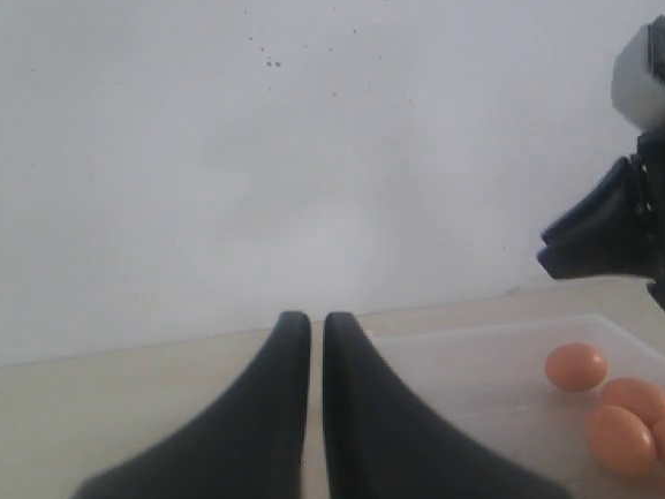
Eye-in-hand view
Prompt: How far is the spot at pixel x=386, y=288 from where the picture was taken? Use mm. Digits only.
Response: 737

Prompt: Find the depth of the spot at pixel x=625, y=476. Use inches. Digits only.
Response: 16.9

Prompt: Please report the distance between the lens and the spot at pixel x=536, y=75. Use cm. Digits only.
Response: 68.4

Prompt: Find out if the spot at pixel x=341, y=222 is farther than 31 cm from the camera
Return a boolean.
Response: true

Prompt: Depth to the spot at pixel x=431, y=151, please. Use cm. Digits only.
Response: 69.1

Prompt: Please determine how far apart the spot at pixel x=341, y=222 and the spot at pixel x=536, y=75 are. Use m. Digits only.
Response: 0.295

